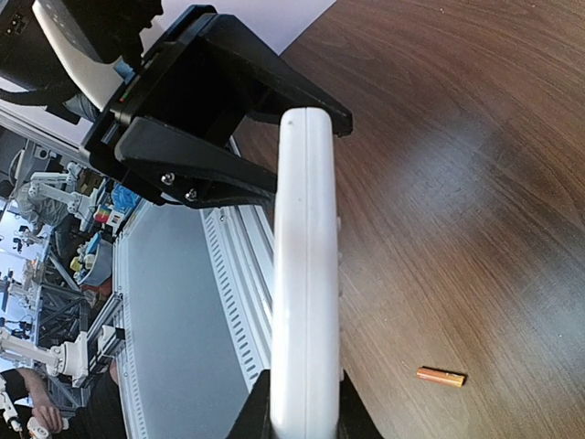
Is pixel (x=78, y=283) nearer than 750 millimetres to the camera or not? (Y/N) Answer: N
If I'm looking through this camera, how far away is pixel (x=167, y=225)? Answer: 64.7 centimetres.
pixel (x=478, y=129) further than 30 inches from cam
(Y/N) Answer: N
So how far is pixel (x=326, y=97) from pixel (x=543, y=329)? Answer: The distance is about 24.5 centimetres.
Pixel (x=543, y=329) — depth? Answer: The camera is 18.6 centimetres from pixel (x=543, y=329).
